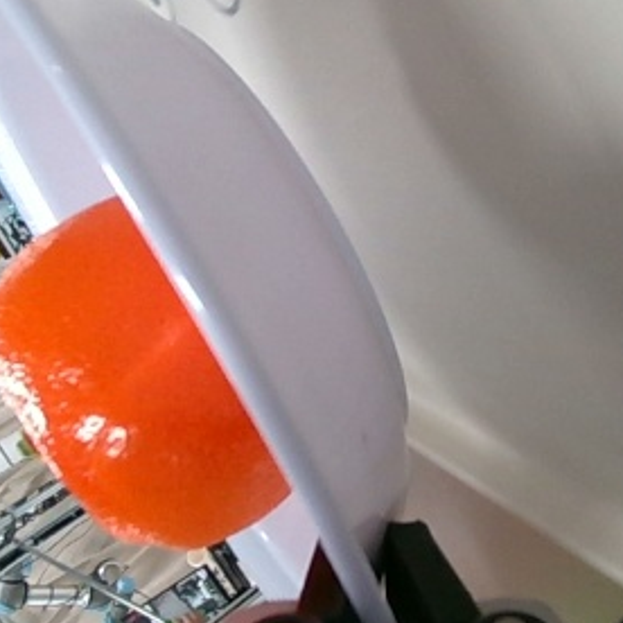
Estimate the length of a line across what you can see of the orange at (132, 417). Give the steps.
Real span ≈ 6.9 cm
Opposite edges: (29, 245), (208, 543)
Apparent span = sqrt((208 - 29)^2 + (543 - 245)^2) = 348 px
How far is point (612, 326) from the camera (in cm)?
18.2
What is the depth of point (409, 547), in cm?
14.4
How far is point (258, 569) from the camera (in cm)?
24.5
